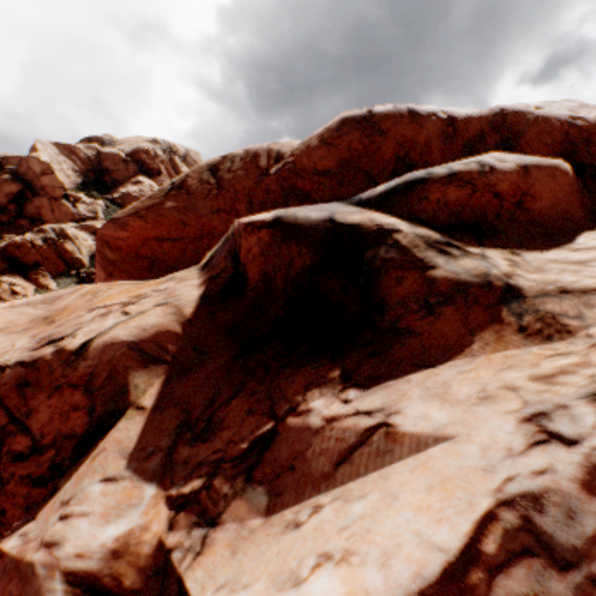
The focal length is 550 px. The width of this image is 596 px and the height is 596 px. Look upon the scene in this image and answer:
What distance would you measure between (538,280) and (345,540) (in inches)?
313

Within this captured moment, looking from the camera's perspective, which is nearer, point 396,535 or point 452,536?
point 452,536

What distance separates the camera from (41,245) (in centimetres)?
6344

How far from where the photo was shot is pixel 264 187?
22482mm

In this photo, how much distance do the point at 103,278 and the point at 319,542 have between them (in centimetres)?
2353

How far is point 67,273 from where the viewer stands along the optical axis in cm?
6457

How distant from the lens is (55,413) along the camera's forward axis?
14.5 meters

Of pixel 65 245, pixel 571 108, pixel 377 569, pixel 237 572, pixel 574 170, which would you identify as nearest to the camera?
pixel 377 569

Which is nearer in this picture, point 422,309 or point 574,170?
point 422,309

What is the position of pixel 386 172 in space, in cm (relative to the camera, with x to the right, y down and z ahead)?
(333, -465, 2010)

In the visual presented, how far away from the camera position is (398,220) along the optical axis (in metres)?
15.8

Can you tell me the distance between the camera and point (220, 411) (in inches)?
514

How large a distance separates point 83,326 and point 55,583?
8.27m

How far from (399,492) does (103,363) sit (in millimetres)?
9086

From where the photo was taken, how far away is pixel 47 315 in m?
18.9

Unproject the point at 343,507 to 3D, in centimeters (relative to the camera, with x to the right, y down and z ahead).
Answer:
(77, 345, 893)

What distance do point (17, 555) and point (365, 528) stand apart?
22.0 feet

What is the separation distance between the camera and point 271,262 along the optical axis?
15.9 m

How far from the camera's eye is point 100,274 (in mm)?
28944

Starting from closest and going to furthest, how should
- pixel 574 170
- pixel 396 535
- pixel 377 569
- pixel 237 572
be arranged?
pixel 377 569, pixel 396 535, pixel 237 572, pixel 574 170

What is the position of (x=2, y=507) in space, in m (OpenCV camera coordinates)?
(-7.40, 5.31, 14.50)

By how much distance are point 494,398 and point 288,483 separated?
4267 millimetres

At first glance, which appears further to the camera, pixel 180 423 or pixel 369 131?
pixel 369 131
